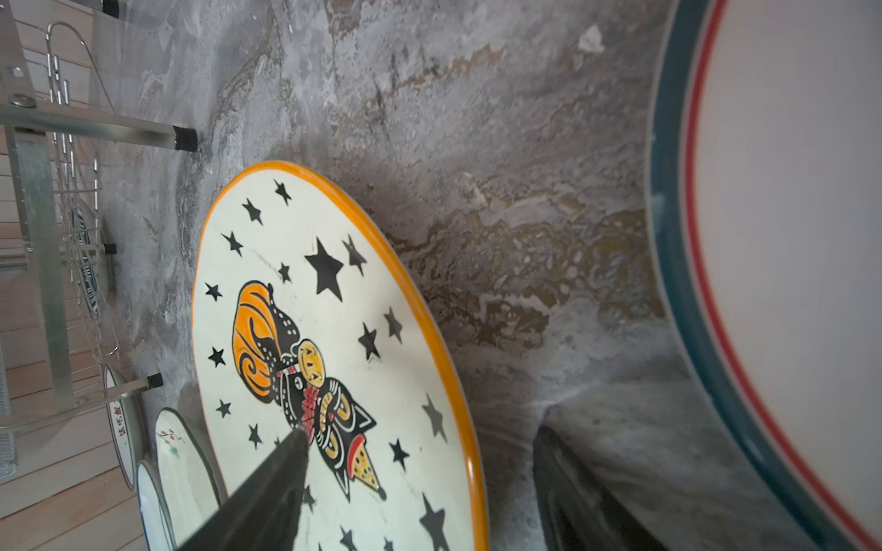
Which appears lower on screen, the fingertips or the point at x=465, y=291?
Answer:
the fingertips
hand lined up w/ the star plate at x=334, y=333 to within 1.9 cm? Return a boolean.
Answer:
false
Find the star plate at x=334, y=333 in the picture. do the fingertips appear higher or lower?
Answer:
lower
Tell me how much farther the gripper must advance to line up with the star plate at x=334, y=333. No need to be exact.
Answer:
2 in
